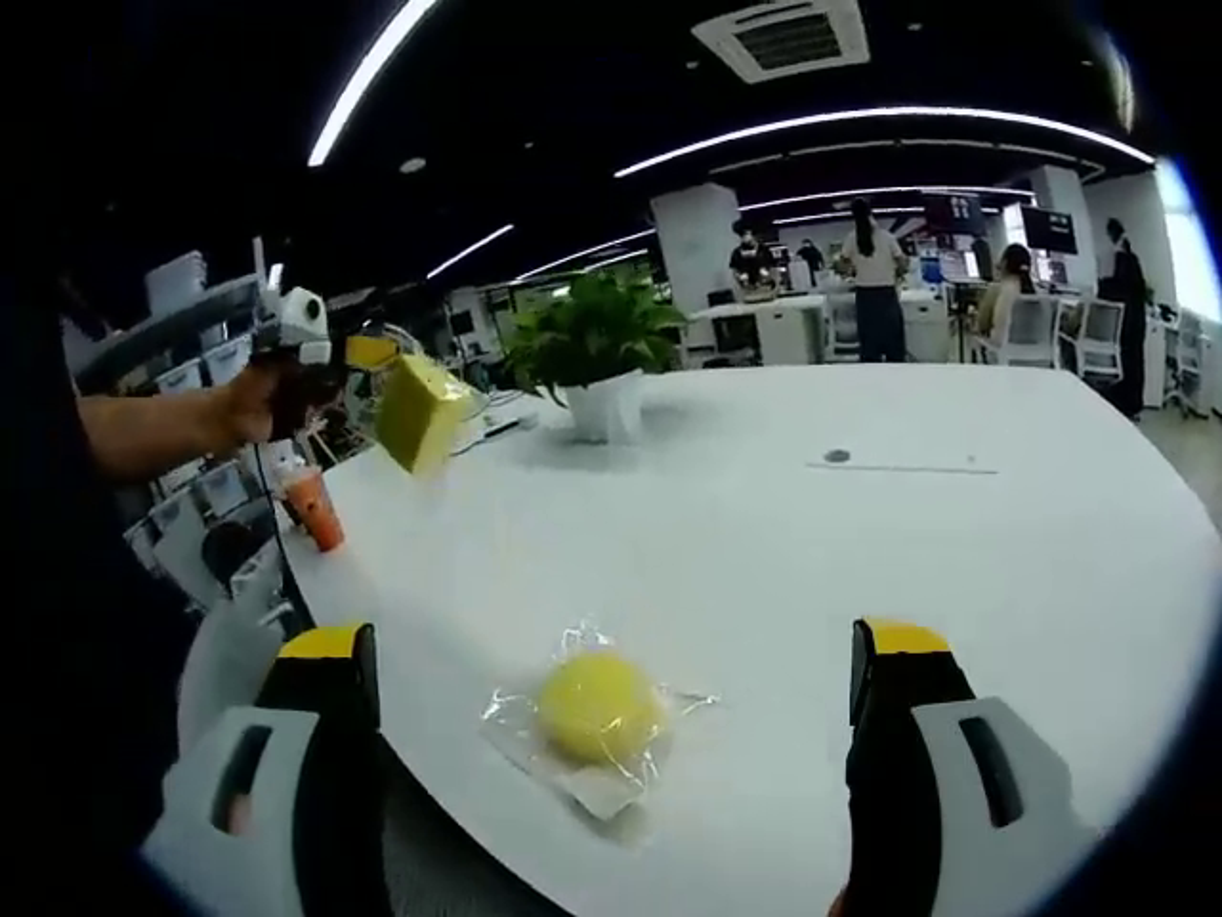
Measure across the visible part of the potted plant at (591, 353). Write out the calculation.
Real size ~ 25.6 cm
Edge pixels: (518, 319), (638, 375)
Size in the image = sqrt((638 - 518)**2 + (375 - 319)**2) = 132 px
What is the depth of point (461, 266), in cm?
533.5
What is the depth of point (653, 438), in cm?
81.5
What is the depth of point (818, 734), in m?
0.190
